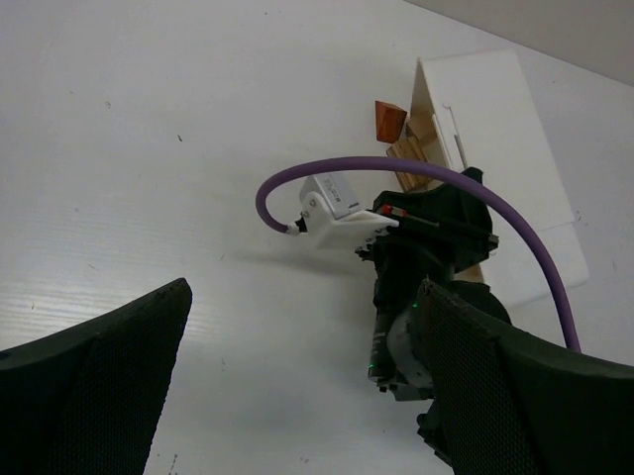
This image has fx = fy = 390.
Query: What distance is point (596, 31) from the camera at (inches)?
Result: About 23.7 inches.
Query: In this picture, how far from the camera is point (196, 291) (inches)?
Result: It's roughly 14.8 inches from the lens.
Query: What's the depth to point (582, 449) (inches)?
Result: That's 2.3 inches.
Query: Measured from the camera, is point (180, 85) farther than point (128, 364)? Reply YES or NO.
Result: YES
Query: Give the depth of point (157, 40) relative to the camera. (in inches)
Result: Looks like 16.8 inches.
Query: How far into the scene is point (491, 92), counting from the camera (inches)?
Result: The camera is 14.7 inches from point (491, 92).
